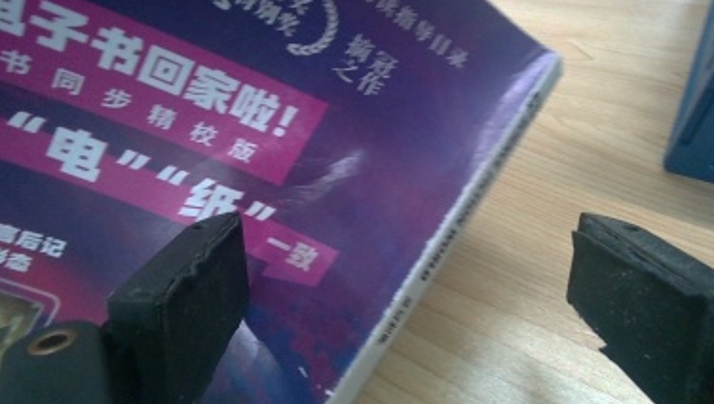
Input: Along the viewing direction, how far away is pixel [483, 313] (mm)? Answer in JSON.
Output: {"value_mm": 144}
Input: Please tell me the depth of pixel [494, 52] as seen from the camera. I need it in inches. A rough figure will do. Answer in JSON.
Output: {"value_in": 5}
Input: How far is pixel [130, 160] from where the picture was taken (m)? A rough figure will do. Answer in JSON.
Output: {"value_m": 0.11}
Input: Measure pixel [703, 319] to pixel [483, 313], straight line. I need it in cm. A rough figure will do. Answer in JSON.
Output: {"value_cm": 9}
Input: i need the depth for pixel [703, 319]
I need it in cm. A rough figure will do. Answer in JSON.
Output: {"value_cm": 5}
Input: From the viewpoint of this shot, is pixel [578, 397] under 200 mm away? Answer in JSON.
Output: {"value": true}
